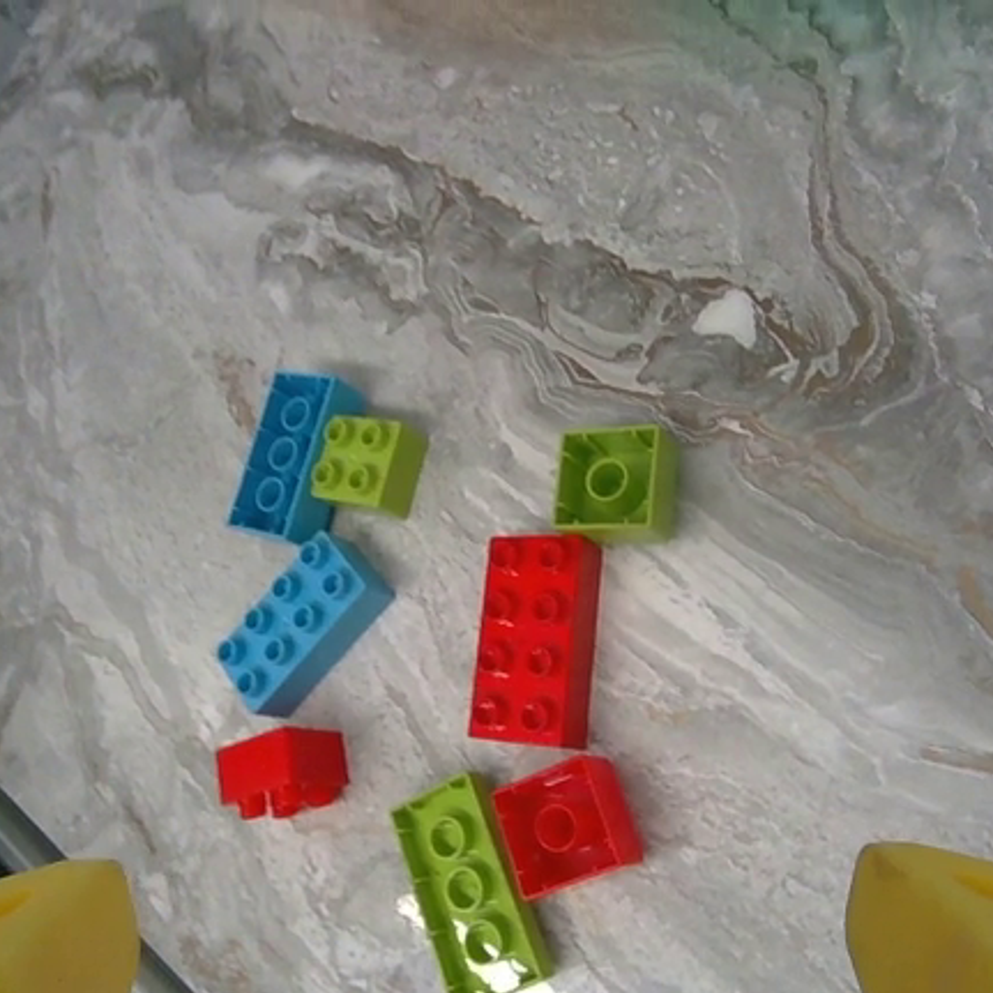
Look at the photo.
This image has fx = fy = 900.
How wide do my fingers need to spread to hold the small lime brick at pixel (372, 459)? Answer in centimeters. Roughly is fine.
I'd put it at 4 cm.
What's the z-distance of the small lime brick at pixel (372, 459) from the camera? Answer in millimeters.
It's 321 mm away.
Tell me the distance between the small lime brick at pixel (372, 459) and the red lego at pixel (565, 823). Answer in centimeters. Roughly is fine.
Approximately 14 cm.
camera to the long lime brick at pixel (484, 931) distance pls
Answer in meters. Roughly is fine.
Somewhere near 0.27 m.
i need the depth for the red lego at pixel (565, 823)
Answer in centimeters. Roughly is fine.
Depth: 26 cm.
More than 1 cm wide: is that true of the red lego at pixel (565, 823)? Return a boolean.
True
